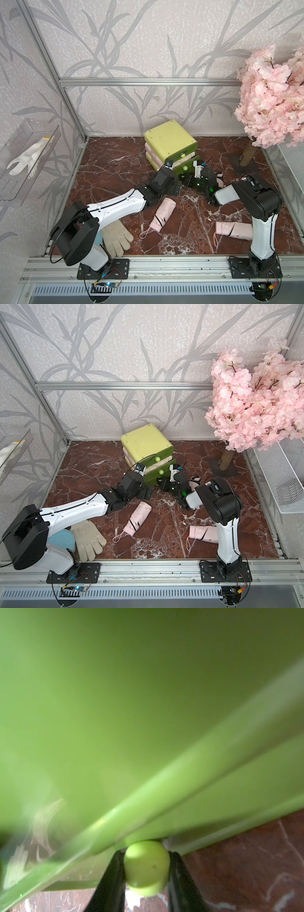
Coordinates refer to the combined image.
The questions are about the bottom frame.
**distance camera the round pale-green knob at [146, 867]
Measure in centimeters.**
about 7.6cm

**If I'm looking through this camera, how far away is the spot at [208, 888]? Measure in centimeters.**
about 10.1cm

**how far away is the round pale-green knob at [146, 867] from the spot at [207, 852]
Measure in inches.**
about 2.0in

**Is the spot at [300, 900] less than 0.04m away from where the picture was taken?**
no

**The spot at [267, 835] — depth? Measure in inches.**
about 3.6in

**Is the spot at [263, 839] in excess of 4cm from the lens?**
yes

